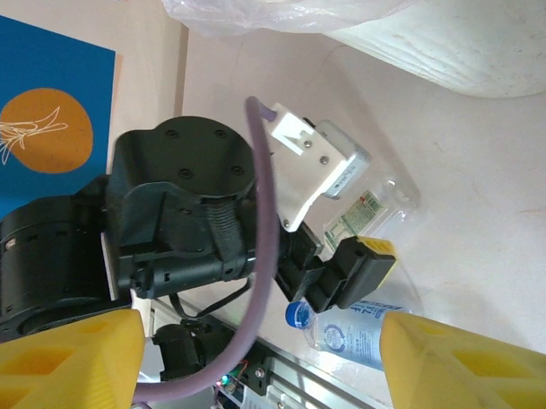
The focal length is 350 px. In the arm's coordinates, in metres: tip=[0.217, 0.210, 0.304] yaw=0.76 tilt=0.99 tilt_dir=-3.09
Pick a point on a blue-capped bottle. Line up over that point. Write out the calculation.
Blue-capped bottle: at (347, 334)
Where the gripper would land: (535, 271)
Error right in the image ≈ -0.143 m
Error up in the image ≈ -0.069 m
Image right, in the arm's axes = (cos(yaw), sin(yaw)) = (cos(0.76), sin(0.76)) = (0.725, 0.689)
Image up, in the arm's axes = (-sin(yaw), cos(yaw)) = (-0.689, 0.725)
Move = error right * image right + error up * image up = -0.143 * (0.725, 0.689) + (-0.069) * (-0.689, 0.725) = (-0.056, -0.149) m
New position = tip + move = (0.217, 0.210) + (-0.056, -0.149) = (0.161, 0.061) m
Distance to move = sqrt((-0.056)^2 + (-0.149)^2) = 0.159 m
Already lined up (within 0.02 m)? 0.159 >= 0.02, so no
